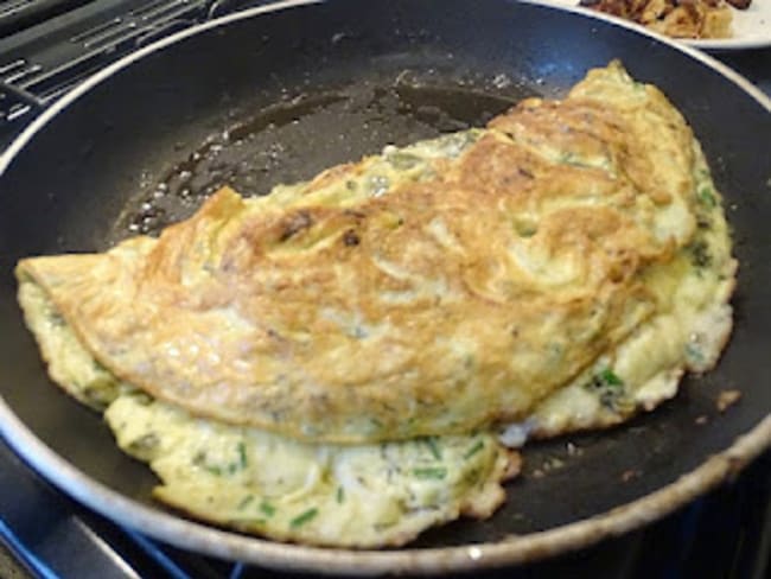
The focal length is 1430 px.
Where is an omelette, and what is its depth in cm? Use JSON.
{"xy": [402, 317], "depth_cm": 42.9}
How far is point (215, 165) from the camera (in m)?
0.548
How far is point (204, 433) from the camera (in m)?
0.415
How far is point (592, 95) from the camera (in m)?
0.539
